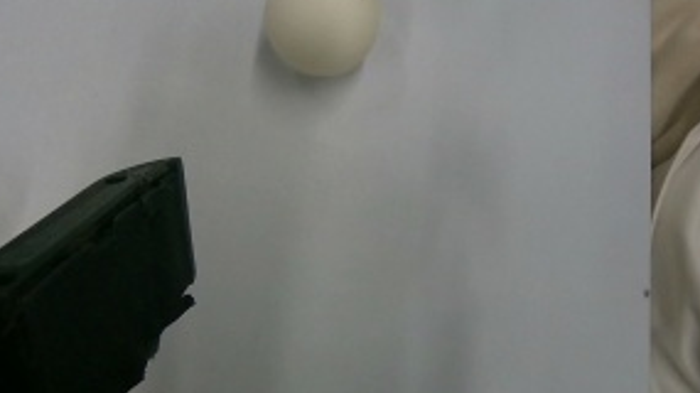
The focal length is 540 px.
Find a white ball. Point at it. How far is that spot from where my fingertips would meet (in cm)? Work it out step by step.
Where the fingertips would meet: at (448, 195), depth ~ 11.4 cm
White ball: at (320, 6), depth ~ 17.2 cm
Forward = object depth - fingertip depth = 17.2 - 11.4 = 5.8 cm
Right of the fingertips ~ -3.6 cm
Down from the fingertips ~ -5.7 cm
Distance = sqrt(forward**2 + right**2 + down**2) = sqrt(5.8**2 + (-3.6)**2 + (-5.7)**2) = 8.9 cm
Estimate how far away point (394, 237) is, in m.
0.196
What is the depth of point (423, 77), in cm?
20.8
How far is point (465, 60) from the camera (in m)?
0.210
